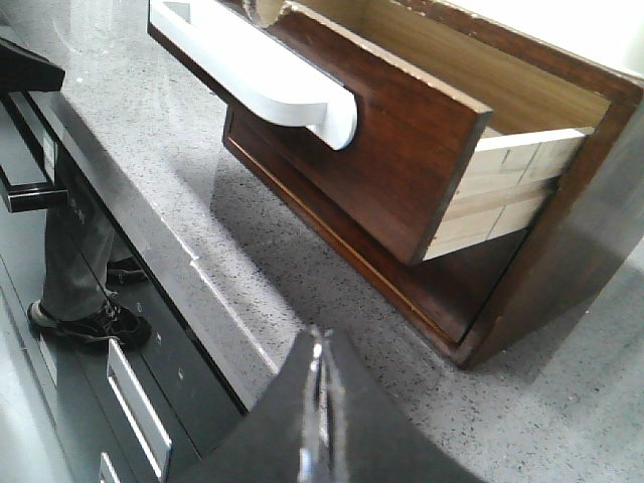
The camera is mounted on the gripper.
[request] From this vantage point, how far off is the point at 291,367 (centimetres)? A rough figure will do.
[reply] Roughly 9 centimetres from the viewpoint.
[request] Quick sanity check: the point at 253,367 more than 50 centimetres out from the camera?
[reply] nope
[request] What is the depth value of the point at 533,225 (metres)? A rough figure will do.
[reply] Its depth is about 0.29 metres.
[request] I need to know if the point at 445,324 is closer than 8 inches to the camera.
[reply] nope
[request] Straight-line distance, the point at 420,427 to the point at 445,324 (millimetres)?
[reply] Close to 77 millimetres.
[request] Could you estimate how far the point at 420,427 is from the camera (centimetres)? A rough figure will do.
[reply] Close to 30 centimetres.
